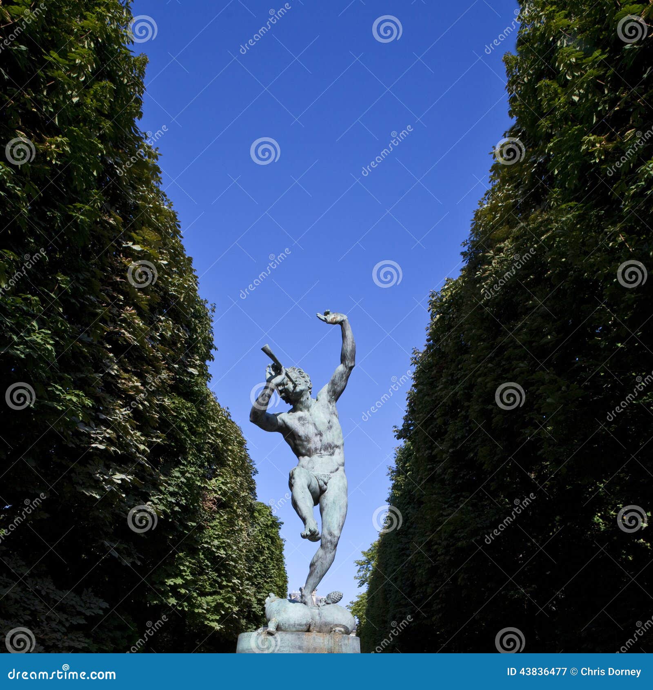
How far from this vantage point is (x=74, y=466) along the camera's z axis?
34.8 ft

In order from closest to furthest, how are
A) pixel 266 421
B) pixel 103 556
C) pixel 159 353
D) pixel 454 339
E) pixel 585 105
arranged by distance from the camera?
pixel 266 421, pixel 585 105, pixel 103 556, pixel 159 353, pixel 454 339

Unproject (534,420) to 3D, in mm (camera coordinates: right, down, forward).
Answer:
(4674, 1696, 13312)

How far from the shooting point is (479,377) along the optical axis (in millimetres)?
15328

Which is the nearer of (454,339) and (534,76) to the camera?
(534,76)

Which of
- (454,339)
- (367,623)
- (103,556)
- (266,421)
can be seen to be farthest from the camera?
(367,623)

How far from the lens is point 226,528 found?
23.8 m

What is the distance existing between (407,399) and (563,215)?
1566 centimetres

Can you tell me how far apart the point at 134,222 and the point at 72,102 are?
460 cm

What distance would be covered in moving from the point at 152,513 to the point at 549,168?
36.9 ft

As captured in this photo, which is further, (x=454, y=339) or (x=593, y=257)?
(x=454, y=339)

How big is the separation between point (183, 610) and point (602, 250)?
1513cm

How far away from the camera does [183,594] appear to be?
55.0 feet

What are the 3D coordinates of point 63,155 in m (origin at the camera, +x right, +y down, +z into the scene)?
(-4.32, -3.11, 9.70)

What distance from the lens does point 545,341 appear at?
39.6ft

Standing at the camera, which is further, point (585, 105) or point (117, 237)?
point (117, 237)

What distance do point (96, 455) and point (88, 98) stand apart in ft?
21.2

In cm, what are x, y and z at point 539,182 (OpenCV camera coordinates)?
(527, -401, 1460)

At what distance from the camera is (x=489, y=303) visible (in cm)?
1600

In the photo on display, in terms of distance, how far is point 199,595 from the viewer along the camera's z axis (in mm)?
19844

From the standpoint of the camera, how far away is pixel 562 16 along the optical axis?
12.1 m

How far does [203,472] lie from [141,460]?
5.78 metres

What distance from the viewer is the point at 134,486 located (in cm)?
1290
